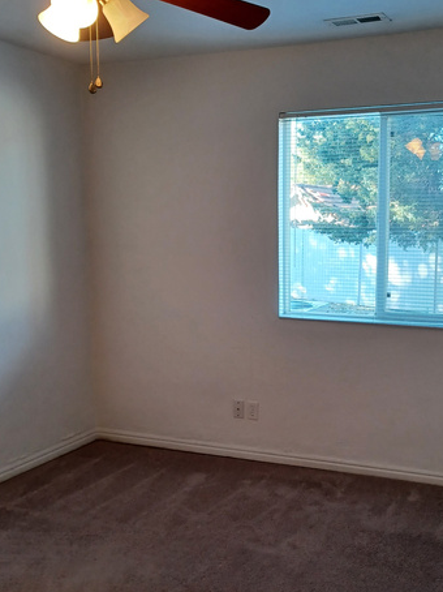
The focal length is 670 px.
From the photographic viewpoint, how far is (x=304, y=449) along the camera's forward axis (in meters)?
3.94

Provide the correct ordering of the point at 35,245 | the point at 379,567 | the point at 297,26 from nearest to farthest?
1. the point at 379,567
2. the point at 297,26
3. the point at 35,245

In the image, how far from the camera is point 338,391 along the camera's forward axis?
150 inches

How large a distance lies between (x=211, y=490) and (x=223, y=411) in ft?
2.10

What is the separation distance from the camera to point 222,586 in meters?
2.64

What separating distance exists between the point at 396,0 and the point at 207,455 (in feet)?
8.96

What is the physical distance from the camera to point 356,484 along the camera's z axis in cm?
364

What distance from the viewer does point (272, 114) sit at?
3839mm

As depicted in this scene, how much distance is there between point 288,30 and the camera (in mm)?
3443

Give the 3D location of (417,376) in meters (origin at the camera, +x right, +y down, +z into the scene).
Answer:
(1.07, 0.44, 3.59)

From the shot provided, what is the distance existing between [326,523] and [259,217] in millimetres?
1745

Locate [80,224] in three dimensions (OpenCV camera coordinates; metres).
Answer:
(-0.90, -0.45, 4.40)

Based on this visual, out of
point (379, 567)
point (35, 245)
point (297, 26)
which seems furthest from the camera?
point (35, 245)

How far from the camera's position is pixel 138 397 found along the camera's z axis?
174 inches

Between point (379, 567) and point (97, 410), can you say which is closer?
point (379, 567)

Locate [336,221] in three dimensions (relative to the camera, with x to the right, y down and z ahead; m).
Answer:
(0.64, -0.41, 3.72)

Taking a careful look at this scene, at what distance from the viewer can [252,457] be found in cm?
407

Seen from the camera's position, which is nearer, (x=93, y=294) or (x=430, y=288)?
(x=430, y=288)

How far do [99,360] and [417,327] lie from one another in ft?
6.94

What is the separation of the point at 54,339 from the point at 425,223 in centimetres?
233

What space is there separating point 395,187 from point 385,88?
52 centimetres

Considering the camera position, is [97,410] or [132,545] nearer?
[132,545]

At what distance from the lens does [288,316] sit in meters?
3.90
